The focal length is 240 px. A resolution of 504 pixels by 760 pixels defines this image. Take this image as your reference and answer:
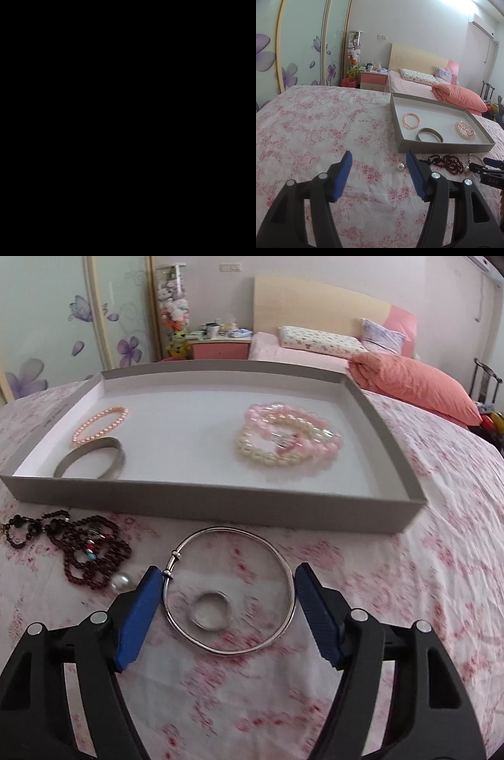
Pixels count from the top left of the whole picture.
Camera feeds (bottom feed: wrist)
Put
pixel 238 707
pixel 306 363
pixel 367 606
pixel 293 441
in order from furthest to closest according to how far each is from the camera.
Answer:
pixel 306 363
pixel 293 441
pixel 367 606
pixel 238 707

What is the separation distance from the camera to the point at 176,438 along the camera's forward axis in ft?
0.633

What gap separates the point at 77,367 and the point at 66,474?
133.2cm

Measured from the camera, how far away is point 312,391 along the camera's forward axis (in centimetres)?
25.9

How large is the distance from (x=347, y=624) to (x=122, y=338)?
1.922 metres

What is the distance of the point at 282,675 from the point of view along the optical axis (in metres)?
0.093

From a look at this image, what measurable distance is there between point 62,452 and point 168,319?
202.2 centimetres

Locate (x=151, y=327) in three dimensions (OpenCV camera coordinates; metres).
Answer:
(-0.838, -1.609, 1.525)

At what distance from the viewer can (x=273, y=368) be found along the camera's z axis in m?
0.250

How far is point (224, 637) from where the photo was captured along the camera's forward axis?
10.3 cm

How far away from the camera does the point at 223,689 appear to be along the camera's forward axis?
8.7 cm

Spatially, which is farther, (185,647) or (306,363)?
(306,363)

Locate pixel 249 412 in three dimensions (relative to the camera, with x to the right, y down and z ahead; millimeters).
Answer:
(-1, -79, 189)

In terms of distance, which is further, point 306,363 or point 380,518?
point 306,363

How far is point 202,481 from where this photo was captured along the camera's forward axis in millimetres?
163

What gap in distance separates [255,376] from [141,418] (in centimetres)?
14.1

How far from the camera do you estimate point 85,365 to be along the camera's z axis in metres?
0.958

